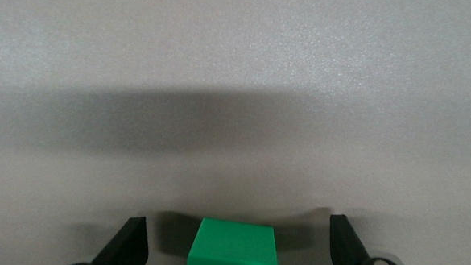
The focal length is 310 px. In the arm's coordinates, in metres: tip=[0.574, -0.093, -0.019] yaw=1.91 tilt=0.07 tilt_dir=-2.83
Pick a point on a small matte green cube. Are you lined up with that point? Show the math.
Small matte green cube: at (233, 255)
Spot straight below the gripper: (239, 221)
Gap right in the image ~ 0.001 m
Gap up in the image ~ 0.002 m
Image right, in the arm's axes = (cos(yaw), sin(yaw)) = (cos(1.91), sin(1.91)) = (-0.333, 0.943)
Image up, in the arm's axes = (-sin(yaw), cos(yaw)) = (-0.943, -0.333)
Move = gap right * image right + gap up * image up = 0.001 * (-0.333, 0.943) + 0.002 * (-0.943, -0.333) = (-0.002, 0.000) m
Goal = tip + move = (0.574, -0.093) + (-0.002, 0.000) = (0.572, -0.093) m
Length of the move = sqrt((-0.002)**2 + 0.000**2) = 0.002 m
Lined up (within 0.02 m)? 0.002 < 0.02, so yes
